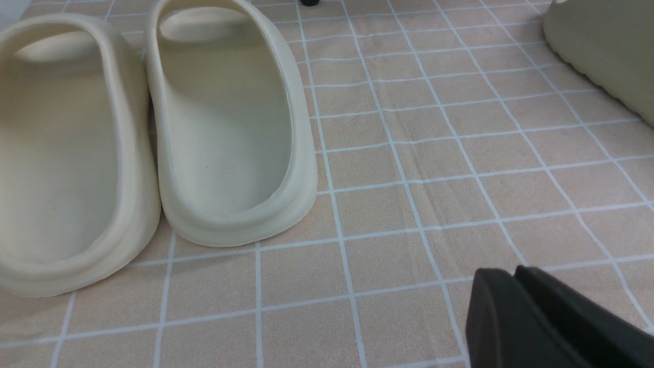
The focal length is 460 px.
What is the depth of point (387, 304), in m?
0.237
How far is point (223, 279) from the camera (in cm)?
24.9
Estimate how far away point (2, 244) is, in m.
0.235
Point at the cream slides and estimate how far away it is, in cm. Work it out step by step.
Pixel: (224, 132)
Opposite edges: (156, 127), (306, 111)
Apparent span = √((306 - 156)² + (127 - 111)²) = 151 px
Real span ≈ 9.4 cm
Distance from the camera = focal length × real span / apparent span = 460 × 9.4 / 151 = 28.6 cm
